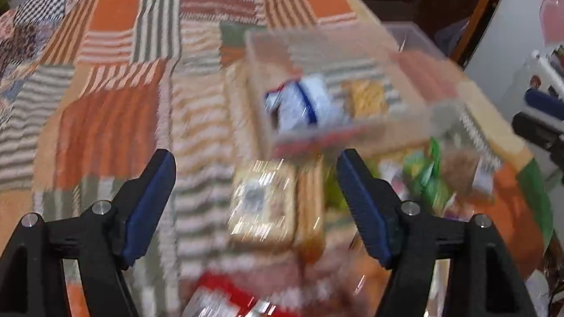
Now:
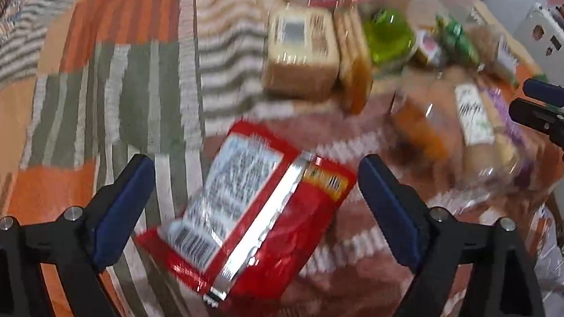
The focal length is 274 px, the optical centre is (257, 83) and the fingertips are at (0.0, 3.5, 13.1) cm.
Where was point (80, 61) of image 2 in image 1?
[70, 180]
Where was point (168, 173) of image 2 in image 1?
[153, 304]
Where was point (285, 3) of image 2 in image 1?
[255, 143]
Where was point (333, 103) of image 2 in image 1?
[292, 254]
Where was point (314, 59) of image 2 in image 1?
[269, 231]
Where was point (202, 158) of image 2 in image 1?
[178, 296]
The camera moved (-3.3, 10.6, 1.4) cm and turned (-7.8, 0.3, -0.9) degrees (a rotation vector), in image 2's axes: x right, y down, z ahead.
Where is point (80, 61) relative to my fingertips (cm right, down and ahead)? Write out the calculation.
Match in image 1: (70, 180)
Lens distortion: too large to triangulate
Depth ≈ 26.3 cm
Right of the camera ≈ -20.2 cm
Down from the camera ≈ -2.5 cm
From the fingertips = (right, down, depth) − fingertips = (-20.2, -2.5, 26.3) − (0.0, 3.5, 13.1) = (-20.2, -6.0, 13.2) cm
If I closed now, would that point be between the fingertips? no
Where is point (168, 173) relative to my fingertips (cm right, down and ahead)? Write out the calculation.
Match in image 1: (153, 304)
Lens distortion: too large to triangulate
Depth ≈ 17.9 cm
Right of the camera ≈ -6.3 cm
Down from the camera ≈ 6.4 cm
From the fingertips = (right, down, depth) − fingertips = (-6.3, 6.4, 17.9) − (0.0, 3.5, 13.1) = (-6.3, 2.9, 4.8) cm
If I closed now, would that point be between the fingertips? no
